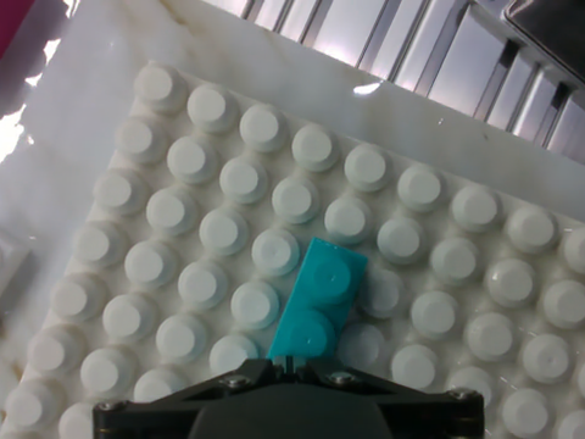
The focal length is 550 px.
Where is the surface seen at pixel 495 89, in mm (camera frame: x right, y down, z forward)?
(129, -82, 349)

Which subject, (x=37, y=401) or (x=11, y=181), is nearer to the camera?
(x=37, y=401)

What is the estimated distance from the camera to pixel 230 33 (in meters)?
0.35

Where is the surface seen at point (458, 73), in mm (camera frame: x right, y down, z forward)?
(106, -93, 350)

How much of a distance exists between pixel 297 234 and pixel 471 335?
111 millimetres

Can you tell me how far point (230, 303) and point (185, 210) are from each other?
5.9cm

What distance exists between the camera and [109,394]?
0.31 metres

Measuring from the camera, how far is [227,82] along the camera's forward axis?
350 mm

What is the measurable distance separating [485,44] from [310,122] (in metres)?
0.13

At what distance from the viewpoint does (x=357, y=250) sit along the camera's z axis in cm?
31.2

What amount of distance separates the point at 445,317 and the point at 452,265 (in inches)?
1.14

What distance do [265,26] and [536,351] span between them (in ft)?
0.83

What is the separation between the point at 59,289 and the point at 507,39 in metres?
0.31

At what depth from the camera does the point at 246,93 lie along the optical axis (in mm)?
349

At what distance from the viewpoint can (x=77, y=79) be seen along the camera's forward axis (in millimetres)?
353

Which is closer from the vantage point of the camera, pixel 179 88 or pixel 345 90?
pixel 179 88

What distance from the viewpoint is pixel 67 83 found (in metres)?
0.35

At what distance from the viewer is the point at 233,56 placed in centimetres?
35.0

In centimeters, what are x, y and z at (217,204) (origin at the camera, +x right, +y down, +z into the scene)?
(-4.3, -0.9, 31.9)

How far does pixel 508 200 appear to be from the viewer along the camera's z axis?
12.22 inches

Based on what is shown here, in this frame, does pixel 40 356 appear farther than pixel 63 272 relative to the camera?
No
